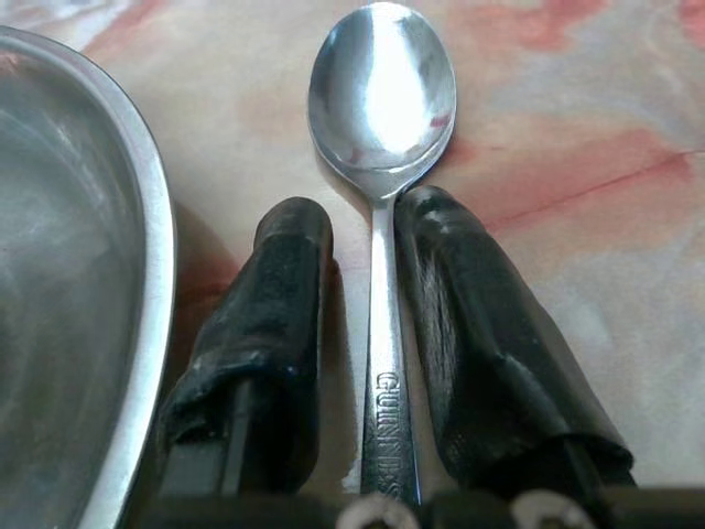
Judge whether the spoon at <382, 99> lies more than 250 millimetres away from the camera.
=> nope
The spoon at <382, 99> is how far from the spot at pixel <290, 302>? [mm]
=> about 87 millimetres
Which is at less depth: the spot at pixel <290, 302> or the spot at pixel <20, 239>?
=> the spot at pixel <290, 302>
Need depth of the spot at pixel <626, 193> from the camera. [mm]
=> about 106 millimetres
what is distance of the spot at pixel <571, 142> to the camera
[mm]
=> about 116 millimetres
What's the distance between the spot at pixel <20, 239> and the spot at pixel <530, 250>? [mm]
=> about 123 millimetres
Is distance camera to the spot at pixel <530, 250> smaller than 200 millimetres?
=> yep
For this image, determine the depth of the spot at pixel <462, 163>. [mm]
=> about 115 millimetres
